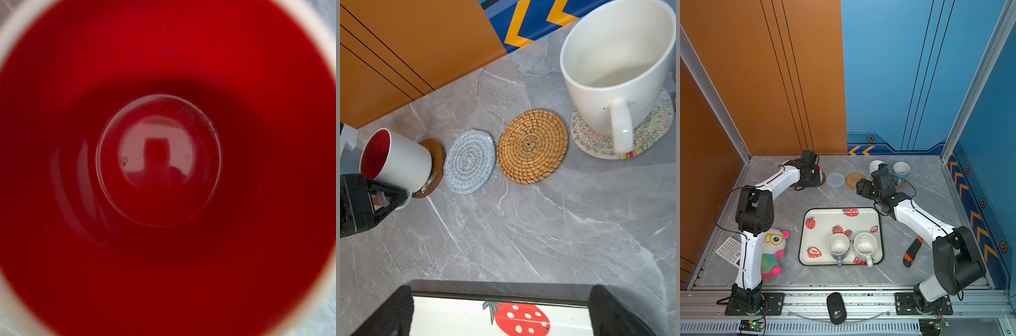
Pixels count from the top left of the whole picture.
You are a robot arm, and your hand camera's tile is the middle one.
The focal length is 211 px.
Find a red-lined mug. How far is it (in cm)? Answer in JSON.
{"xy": [400, 164], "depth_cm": 32.1}
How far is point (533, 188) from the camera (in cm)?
28.1
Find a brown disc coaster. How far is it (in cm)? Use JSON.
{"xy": [438, 164], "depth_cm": 37.2}
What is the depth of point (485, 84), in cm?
39.6
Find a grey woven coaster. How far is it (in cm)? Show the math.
Pixel: (469, 161)
Opposite edges: (455, 192), (485, 132)
Size in pixels = √((485 − 455)² + (192 − 132)²) = 67 px
True size ≈ 10.5 cm
Depth = focal length × true size / size in pixels = 211 × 10.5 / 67 = 33.1 cm
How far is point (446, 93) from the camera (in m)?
0.449
